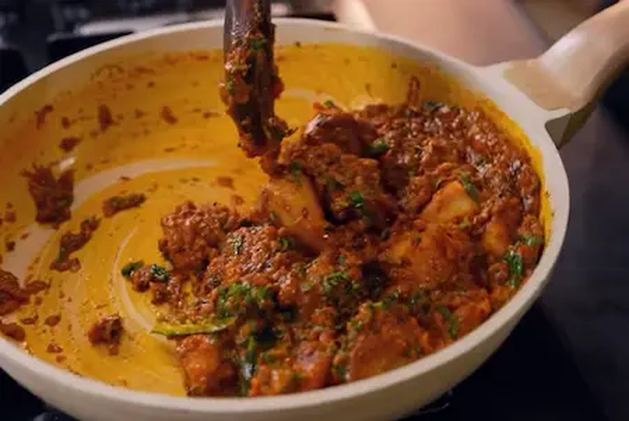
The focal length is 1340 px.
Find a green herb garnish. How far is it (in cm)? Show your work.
Location: (192, 327)
Edges: (151, 332), (232, 323)
Size in the image = sqrt((232 - 151)^2 + (332 - 323)^2) = 81 px
Physical size: about 3.4 cm
Depth = focal length * physical size / size in the image = 1340 * 3.4 / 81 = 56.2 cm
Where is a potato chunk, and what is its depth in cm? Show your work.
Location: (425, 256)
Edges: (383, 266), (470, 245)
Size in the image = sqrt((470 - 383)^2 + (266 - 245)^2) = 89 px
Physical size: about 3.8 cm
Depth = focal length * physical size / size in the image = 1340 * 3.8 / 89 = 57.2 cm
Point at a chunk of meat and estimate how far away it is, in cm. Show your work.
Location: (344, 183)
Edges: (294, 147), (389, 217)
Size in the image = sqrt((389 - 294)^2 + (217 - 147)^2) = 118 px
Physical size: about 5.3 cm
Depth = focal length * physical size / size in the image = 1340 * 5.3 / 118 = 60.2 cm
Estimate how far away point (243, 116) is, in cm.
59.8
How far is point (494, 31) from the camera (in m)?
0.779
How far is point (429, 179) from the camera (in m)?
0.618
